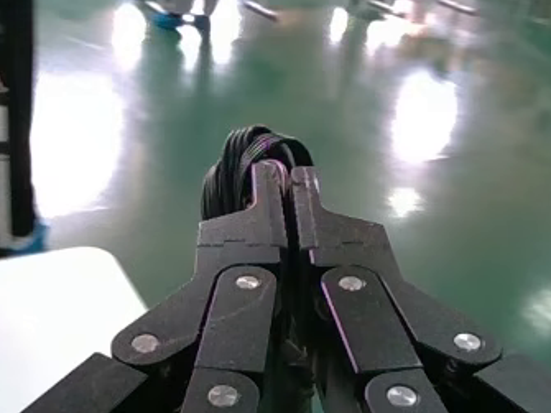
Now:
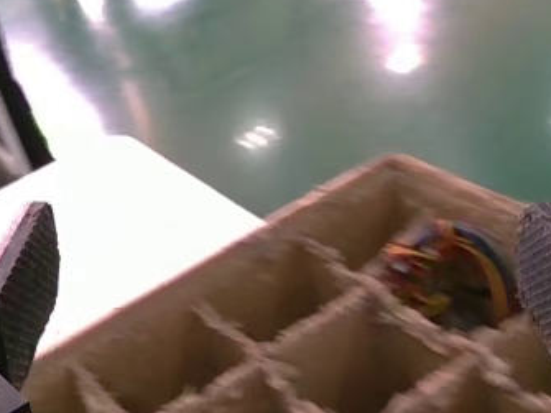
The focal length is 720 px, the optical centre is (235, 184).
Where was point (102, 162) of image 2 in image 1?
[71, 276]
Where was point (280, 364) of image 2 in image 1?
out of view
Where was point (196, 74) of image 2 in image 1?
[202, 169]
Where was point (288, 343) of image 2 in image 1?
out of view
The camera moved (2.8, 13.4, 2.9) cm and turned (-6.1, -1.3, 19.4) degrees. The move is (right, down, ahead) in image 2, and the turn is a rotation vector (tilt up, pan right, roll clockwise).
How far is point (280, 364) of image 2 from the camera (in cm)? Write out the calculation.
In image 1: out of view, so can't triangulate
Depth ~ 43.9 cm
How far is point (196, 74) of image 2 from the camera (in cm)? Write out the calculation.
In image 1: (202, 169)
Lens distortion: small
Corrected for the turn = (202, 169) rotated by (6.1, 1.3, -19.4) degrees = (202, 103)
Shift in y = 103 - 74 = 29 px
Pixels from centre = 103 - 184 = -81 px
Depth = (focal length * move down - pixels from centre * move ahead) / shift = (720 * 13.4 - (-81) * 2.9) / 29 = (9648 - (-234.9)) / 29 = 9882.9 / 29 = 340.8 cm
